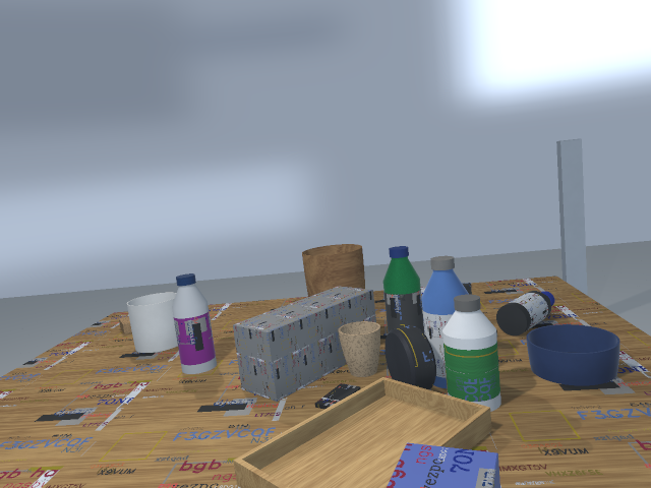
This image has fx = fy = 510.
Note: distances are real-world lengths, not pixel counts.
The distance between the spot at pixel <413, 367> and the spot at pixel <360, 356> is 11 centimeters.
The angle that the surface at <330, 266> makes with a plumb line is 1°.
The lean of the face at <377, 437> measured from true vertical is 90°.
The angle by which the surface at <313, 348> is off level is 90°.
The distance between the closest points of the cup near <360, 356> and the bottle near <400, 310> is 4 centimeters.
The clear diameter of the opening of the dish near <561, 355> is 11 centimeters.
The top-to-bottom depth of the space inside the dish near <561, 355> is 4 centimeters.
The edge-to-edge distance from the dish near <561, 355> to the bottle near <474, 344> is 7 centimeters.
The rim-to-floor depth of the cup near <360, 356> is 6 centimeters.
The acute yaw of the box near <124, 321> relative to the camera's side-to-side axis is 60°.
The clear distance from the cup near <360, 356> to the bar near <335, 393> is 3 centimeters.
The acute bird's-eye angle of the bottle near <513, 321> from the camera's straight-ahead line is 47°.
